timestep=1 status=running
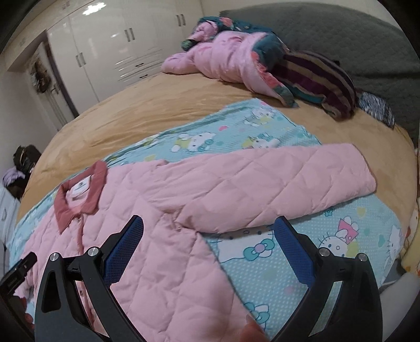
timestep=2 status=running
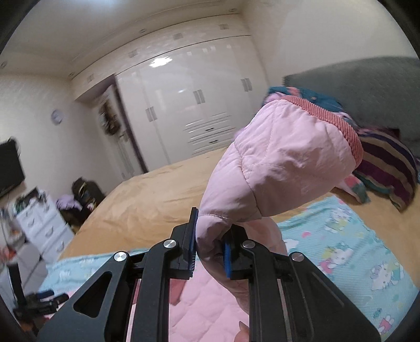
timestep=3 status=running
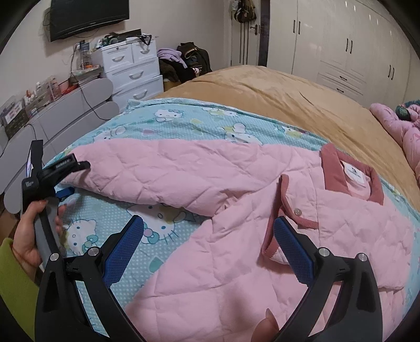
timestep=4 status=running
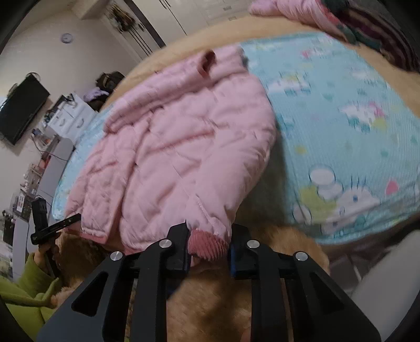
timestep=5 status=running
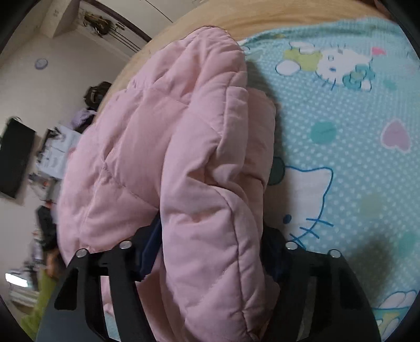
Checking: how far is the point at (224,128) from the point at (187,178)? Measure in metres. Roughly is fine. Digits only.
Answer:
0.03
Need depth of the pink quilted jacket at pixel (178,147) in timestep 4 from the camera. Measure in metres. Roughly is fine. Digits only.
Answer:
0.25
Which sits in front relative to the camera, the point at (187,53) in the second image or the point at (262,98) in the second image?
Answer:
point at (187,53) in the second image
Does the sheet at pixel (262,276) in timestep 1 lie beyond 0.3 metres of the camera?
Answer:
No
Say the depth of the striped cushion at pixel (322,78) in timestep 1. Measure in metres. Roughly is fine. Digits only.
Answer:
0.40
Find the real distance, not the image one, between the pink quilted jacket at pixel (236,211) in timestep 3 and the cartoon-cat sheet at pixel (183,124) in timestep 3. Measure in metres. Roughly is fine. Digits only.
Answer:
0.30
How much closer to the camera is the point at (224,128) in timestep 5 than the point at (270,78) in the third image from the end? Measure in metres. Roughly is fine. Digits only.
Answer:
0.85
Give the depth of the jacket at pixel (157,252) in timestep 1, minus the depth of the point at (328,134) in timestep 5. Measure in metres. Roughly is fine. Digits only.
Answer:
0.13
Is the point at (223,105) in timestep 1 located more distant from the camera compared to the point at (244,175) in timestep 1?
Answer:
Yes
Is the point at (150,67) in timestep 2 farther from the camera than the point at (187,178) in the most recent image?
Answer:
Yes
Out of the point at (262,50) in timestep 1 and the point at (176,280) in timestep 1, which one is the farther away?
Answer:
point at (262,50) in timestep 1
